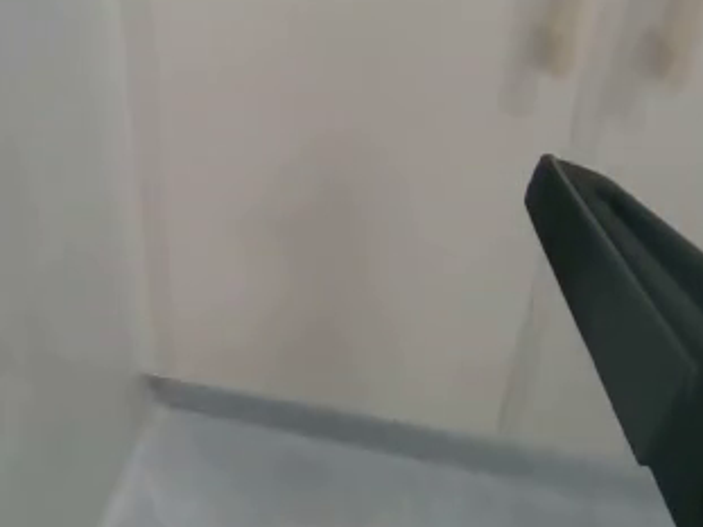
<question>If I drew a straight line from the spot at (134, 292) to the spot at (439, 322), how long would it be?
[1] 35 centimetres
[2] 57 centimetres</question>
<answer>1</answer>
<question>If I drew a straight line from the spot at (453, 154) to the spot at (313, 256), how long would it be?
[1] 35 centimetres
[2] 19 centimetres</question>
<answer>2</answer>
<question>If I drew a straight line from the spot at (579, 57) to the spot at (514, 111), how long would it be?
[1] 7 centimetres
[2] 3 centimetres
[3] 14 centimetres</question>
<answer>1</answer>
<question>How far into the scene is the spot at (579, 57), counting from the camera?
[1] 65 centimetres
[2] 42 centimetres</question>
<answer>1</answer>
